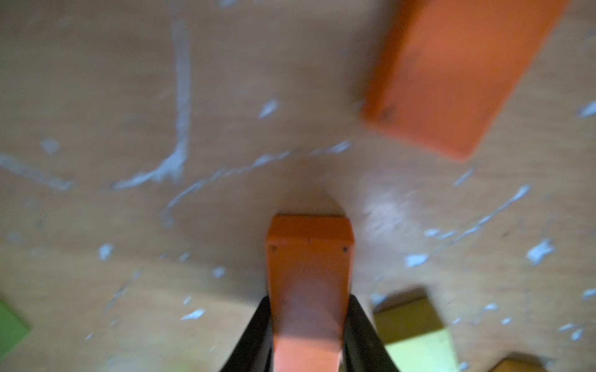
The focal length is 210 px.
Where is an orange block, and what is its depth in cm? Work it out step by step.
Pixel: (309, 248)
Edges: (269, 293), (349, 293)
Span in pixels = 349 − 269 = 80 px
Physical span ≈ 2.8 cm
Depth = focal length × physical span ÷ span in pixels = 210 × 2.8 ÷ 80 = 7.3 cm
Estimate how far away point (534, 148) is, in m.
0.07
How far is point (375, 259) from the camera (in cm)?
8.7
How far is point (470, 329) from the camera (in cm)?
10.7
